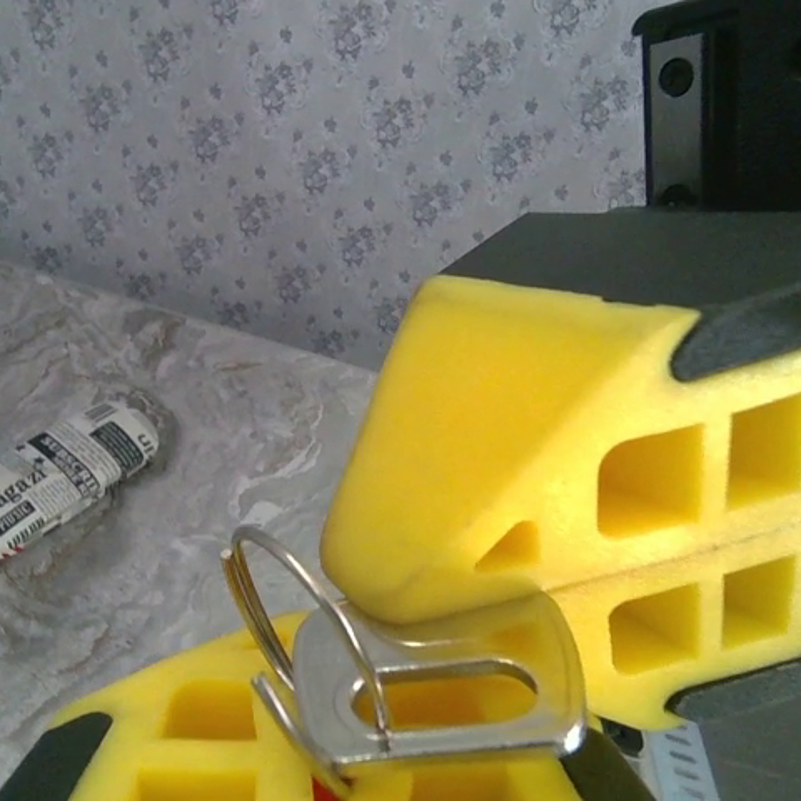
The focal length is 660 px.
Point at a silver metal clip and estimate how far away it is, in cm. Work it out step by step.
Pixel: (357, 671)
Endpoints: (271, 666), (559, 612)
Size in pixels = √((559 − 271)² + (666 − 612)²) = 293 px
Real size ≈ 3.1 cm
Distance from the camera = focal length × real size ÷ size in pixels = 660 × 3.1 ÷ 293 = 7.0 cm
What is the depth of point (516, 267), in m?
0.076
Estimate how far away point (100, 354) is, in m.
0.611
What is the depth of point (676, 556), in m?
0.063
